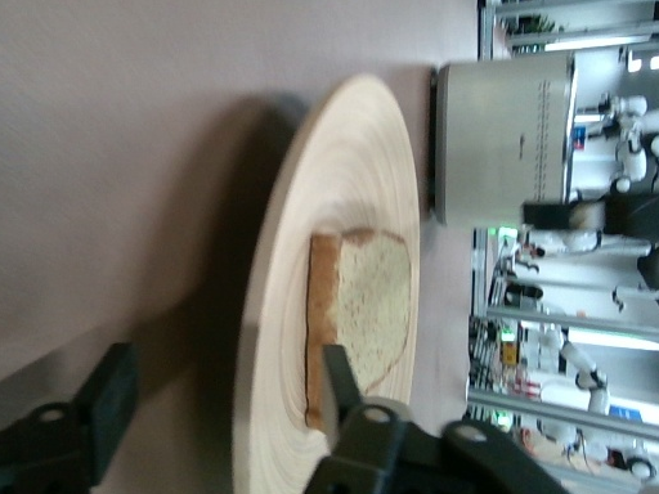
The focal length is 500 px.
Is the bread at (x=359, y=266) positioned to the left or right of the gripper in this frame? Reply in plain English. Right for the bread at (x=359, y=266).
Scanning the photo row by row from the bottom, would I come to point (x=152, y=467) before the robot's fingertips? Yes.
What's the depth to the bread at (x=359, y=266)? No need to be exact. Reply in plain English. The depth is 0.32 meters.
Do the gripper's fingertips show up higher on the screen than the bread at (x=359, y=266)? No.
